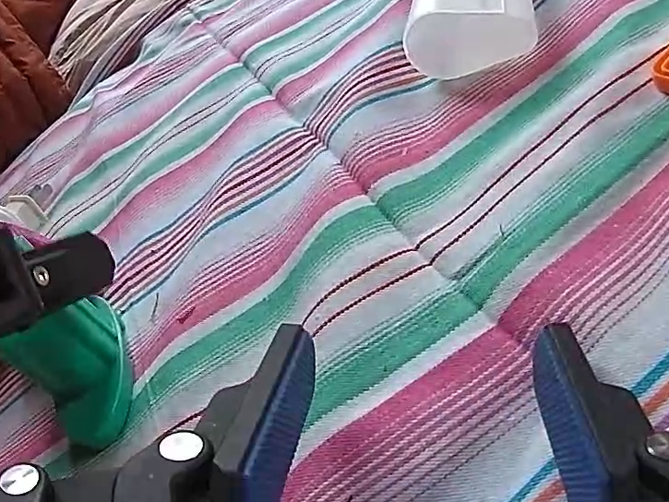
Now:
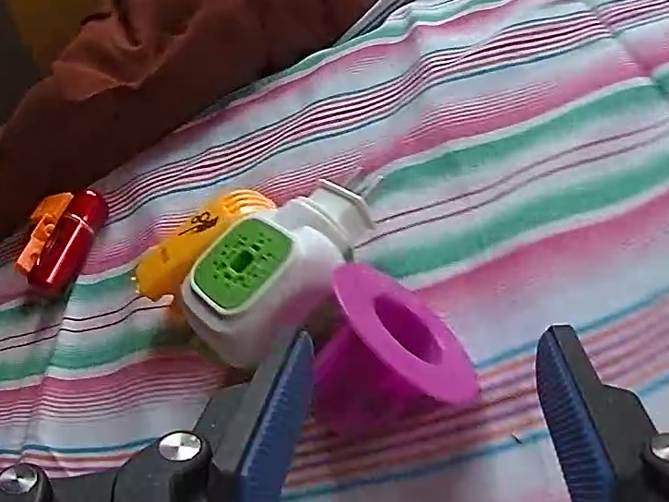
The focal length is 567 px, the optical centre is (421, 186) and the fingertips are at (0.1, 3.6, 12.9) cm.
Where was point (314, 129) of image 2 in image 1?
[28, 185]
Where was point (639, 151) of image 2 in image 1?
[220, 109]
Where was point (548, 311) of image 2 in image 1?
[145, 227]
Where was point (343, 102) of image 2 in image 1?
[47, 161]
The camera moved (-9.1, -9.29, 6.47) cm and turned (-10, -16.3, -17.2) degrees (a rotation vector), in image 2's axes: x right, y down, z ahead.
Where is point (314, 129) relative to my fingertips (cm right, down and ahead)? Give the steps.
In image 1: (28, 185)
Lens distortion: too large to triangulate
Estimated depth ≈ 30.0 cm
Right of the camera ≈ -5.8 cm
Down from the camera ≈ -3.1 cm
From the fingertips = (right, down, depth) - fingertips = (-5.8, -3.1, 30.0) - (0.1, 3.6, 12.9) = (-5.9, -6.7, 17.1) cm
Would the fingertips close on that exact spot? no
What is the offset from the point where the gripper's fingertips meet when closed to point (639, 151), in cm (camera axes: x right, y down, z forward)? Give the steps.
In image 1: (220, 109)
Lens distortion: too large to triangulate
Estimated depth ≈ 22.0 cm
Right of the camera ≈ 8.9 cm
Down from the camera ≈ -1.4 cm
From the fingertips = (right, down, depth) - fingertips = (8.9, -1.4, 22.0) - (0.1, 3.6, 12.9) = (8.8, -5.0, 9.1) cm
Would the fingertips close on that exact spot? no
